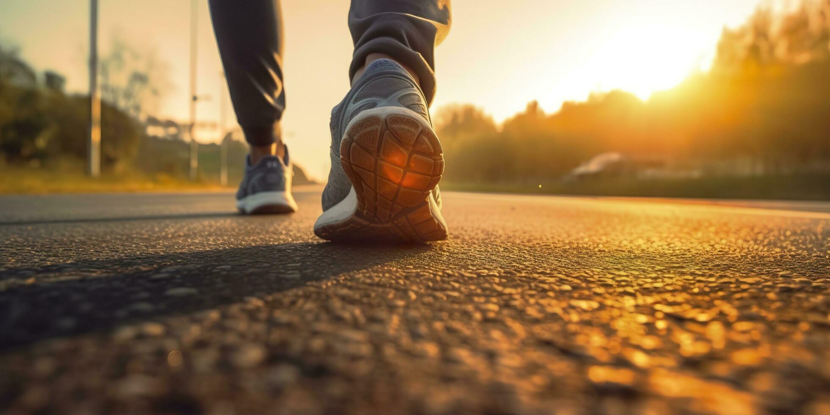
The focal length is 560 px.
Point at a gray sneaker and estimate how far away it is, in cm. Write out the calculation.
Position in the image: (383, 164)
Edge pixels: (380, 242), (385, 59)
Span in the image = sqrt((385 - 380)^2 + (242 - 59)^2) = 183 px
Actual span ≈ 16.0 cm
Depth = focal length * actual span / span in the image = 560 * 16.0 / 183 = 49.0 cm
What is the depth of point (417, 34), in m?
0.597
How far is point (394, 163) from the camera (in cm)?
46.0
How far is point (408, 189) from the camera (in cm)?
47.6
